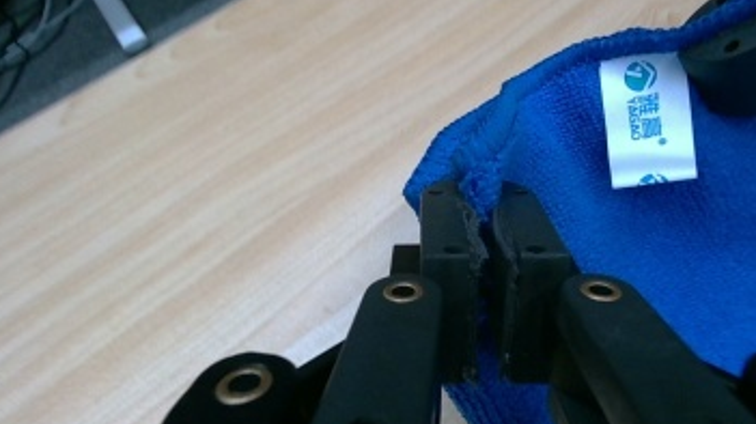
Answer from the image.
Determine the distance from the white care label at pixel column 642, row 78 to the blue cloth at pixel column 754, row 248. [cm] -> 6.3 cm
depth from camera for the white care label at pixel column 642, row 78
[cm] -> 10.9 cm
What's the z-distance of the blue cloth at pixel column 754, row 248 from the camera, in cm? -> 13.2 cm
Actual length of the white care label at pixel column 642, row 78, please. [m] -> 0.030 m
